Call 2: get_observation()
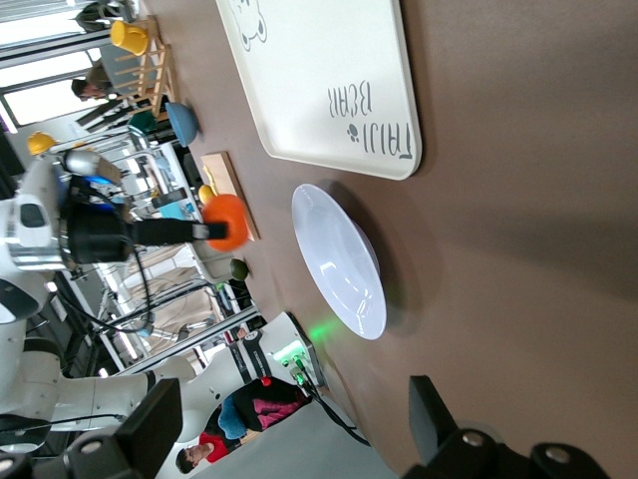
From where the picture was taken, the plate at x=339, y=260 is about 54.9 cm away.
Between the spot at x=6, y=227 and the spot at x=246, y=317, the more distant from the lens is the spot at x=246, y=317.
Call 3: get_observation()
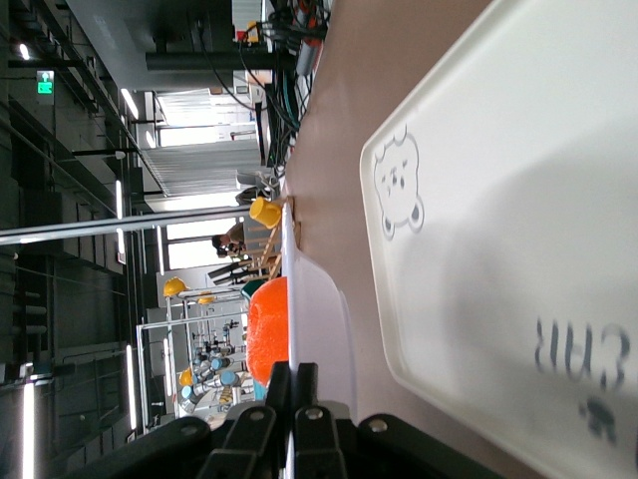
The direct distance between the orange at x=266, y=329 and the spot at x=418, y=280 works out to 19.6 cm.
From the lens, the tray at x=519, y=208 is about 22.7 cm away.
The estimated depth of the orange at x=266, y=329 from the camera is 21.4 cm.
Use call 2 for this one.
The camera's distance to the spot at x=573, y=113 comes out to 19.8 cm.
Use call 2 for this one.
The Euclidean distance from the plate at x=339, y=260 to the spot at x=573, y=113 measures 37.8 cm.
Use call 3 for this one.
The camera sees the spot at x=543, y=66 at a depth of 19.7 cm.
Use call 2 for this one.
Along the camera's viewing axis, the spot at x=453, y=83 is 26.0 cm out.
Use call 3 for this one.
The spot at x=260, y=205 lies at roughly 107.5 cm from the camera.
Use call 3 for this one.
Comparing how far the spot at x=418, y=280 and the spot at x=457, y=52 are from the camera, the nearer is the spot at x=457, y=52.
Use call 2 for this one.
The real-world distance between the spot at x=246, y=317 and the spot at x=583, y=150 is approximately 161.8 cm.
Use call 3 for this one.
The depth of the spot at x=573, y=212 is 19.0 cm.
